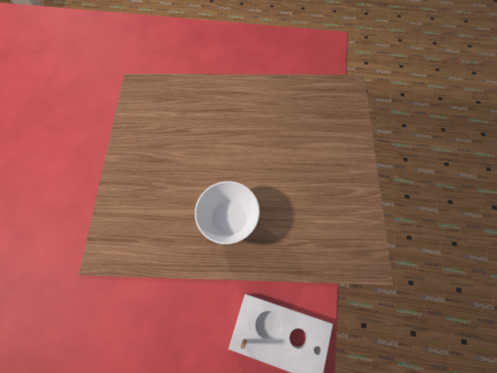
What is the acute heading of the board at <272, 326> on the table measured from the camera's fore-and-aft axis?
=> About 68°.
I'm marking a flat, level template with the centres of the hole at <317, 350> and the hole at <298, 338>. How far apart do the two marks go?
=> About 2.4 cm.
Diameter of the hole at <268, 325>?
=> About 3.1 cm.
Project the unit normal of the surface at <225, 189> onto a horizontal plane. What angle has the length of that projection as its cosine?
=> About 27°.
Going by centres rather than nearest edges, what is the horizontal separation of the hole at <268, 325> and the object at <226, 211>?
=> About 14.0 cm.
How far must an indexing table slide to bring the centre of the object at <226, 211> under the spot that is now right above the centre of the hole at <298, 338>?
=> About 16.7 cm.
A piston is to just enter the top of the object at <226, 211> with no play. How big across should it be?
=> About 7.7 cm.
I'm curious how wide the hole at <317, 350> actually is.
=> About 0.9 cm.
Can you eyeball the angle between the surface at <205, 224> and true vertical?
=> About 28°.
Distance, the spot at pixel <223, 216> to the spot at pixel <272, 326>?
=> About 14.9 cm.
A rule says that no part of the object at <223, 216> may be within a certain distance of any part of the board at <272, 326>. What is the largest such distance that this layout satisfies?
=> About 6.4 cm.
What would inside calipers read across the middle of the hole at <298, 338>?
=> About 2.1 cm.
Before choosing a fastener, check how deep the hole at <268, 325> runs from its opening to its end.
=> About 0.9 cm.
